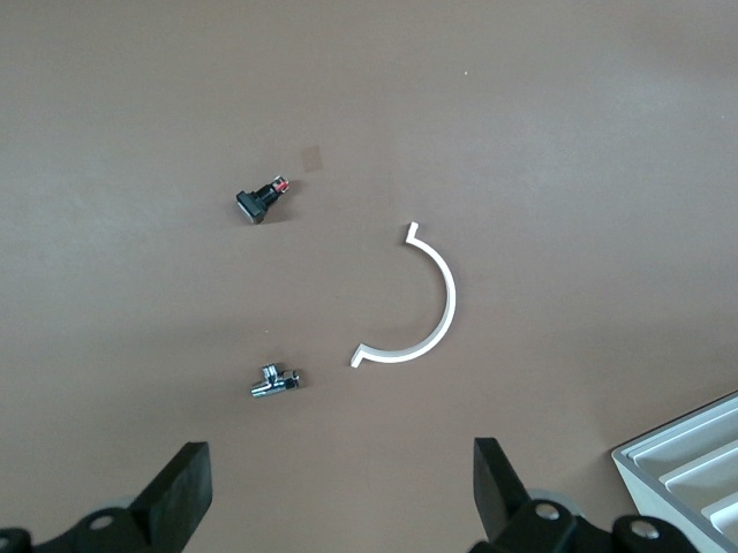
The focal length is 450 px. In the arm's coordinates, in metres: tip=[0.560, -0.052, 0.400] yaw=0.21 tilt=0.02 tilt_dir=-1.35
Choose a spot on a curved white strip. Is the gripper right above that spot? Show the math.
Curved white strip: pixel (364, 351)
Spot straight below the gripper: (364, 295)
Offset right in the picture ≈ 0.000 m
Offset up in the picture ≈ -0.069 m
Picture right, in the arm's axes = (cos(yaw), sin(yaw)) = (cos(0.21), sin(0.21)) = (0.978, 0.208)
Picture up, in the arm's axes = (-sin(yaw), cos(yaw)) = (-0.208, 0.978)
Move = offset right × picture right + offset up × picture up = 0.000 × (0.978, 0.208) + (-0.069) × (-0.208, 0.978) = (0.014, -0.067) m
New position = tip + move = (0.560, -0.052) + (0.014, -0.067) = (0.574, -0.119) m
Length of the move = √(0.014² + (-0.067)²) = 0.068 m
Lined up (within 0.02 m)? 0.068 ≥ 0.02, so no
